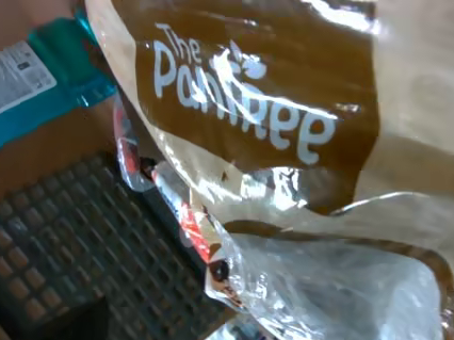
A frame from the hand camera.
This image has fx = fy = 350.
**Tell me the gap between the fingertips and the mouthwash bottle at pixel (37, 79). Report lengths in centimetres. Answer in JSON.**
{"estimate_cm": 22.3}

